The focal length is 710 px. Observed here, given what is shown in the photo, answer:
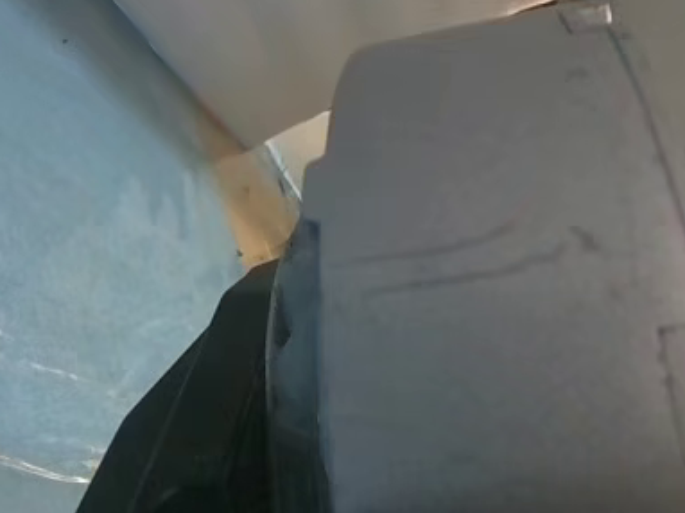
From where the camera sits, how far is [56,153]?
0.379 meters

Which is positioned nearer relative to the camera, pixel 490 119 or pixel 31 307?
pixel 490 119

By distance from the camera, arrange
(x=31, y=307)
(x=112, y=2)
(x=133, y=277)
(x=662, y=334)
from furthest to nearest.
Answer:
(x=112, y=2), (x=133, y=277), (x=31, y=307), (x=662, y=334)

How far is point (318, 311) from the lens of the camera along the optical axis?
0.065 m

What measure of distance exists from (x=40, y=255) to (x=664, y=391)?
11.76 inches

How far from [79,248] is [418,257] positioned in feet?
1.038

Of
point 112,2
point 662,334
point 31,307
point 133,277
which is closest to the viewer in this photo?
point 662,334

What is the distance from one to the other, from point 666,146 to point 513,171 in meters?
0.015

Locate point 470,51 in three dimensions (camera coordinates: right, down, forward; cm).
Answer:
(1.5, -2.4, 7.8)

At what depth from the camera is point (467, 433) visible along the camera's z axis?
5.9 centimetres

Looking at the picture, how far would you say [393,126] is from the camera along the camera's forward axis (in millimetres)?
73

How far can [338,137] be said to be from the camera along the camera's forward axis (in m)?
0.075

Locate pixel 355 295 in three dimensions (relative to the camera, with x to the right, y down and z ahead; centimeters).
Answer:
(0.1, 0.3, 6.4)

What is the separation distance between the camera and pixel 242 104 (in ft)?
2.902

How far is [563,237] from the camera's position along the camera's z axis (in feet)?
0.205

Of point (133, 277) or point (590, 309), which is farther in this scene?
point (133, 277)

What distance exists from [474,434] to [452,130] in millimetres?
30

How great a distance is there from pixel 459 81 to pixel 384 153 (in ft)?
0.042

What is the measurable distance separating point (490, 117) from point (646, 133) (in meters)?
0.016

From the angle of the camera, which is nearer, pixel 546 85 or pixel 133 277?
pixel 546 85

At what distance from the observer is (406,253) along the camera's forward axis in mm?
64

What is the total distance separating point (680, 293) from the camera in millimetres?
59

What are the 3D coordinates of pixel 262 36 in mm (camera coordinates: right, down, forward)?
(-88, -245, 781)
